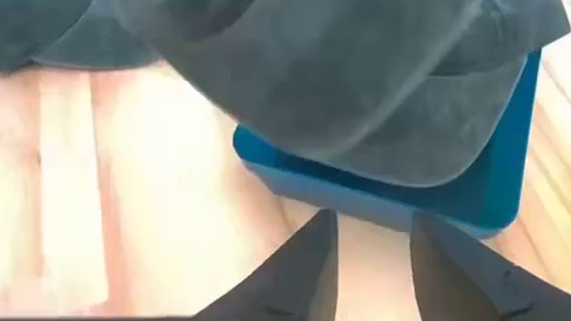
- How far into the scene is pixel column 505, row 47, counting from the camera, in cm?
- 21.5 cm
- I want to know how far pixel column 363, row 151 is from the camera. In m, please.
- 0.242 m
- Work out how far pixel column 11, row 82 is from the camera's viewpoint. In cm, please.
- 43.7 cm
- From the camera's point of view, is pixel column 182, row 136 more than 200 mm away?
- yes
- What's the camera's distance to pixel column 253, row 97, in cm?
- 20.6 cm
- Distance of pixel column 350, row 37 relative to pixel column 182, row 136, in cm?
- 23.5 cm
